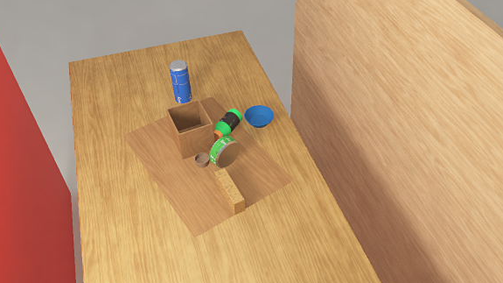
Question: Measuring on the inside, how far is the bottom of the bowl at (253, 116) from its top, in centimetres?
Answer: About 2.3 centimeters.

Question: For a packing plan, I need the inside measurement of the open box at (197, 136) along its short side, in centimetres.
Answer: About 8.9 centimeters.

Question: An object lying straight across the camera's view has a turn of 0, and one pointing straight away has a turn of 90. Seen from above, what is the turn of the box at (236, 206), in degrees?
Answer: About 63 degrees.

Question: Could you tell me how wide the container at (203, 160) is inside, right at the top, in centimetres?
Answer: About 3.7 centimeters.

